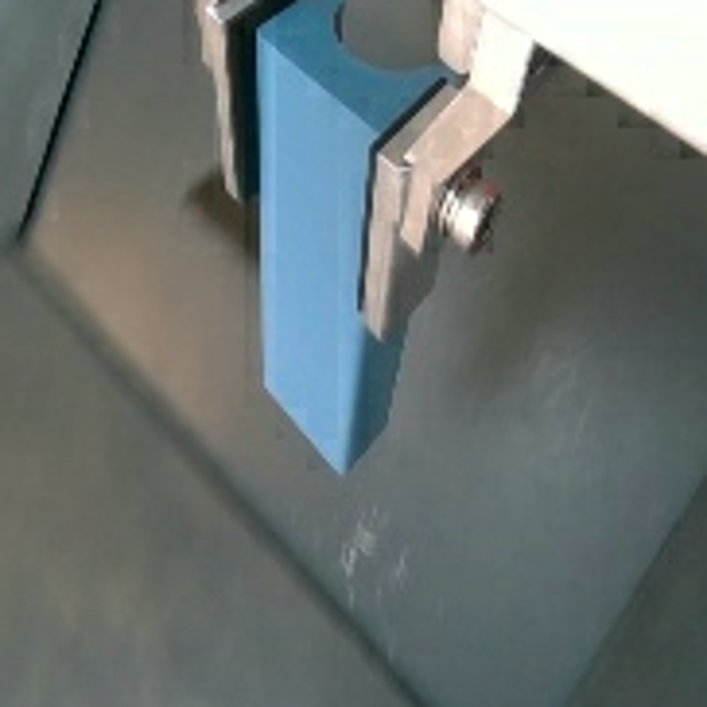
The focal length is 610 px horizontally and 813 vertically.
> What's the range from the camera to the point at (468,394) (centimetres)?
Roughly 36.8 centimetres
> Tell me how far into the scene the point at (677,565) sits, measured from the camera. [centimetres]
Roughly 31.3 centimetres
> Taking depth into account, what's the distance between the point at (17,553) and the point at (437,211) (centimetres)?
Roughly 38.6 centimetres
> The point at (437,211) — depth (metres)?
Roughly 0.110 metres
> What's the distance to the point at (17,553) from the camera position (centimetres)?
Roughly 38.7 centimetres
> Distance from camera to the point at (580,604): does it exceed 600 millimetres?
No
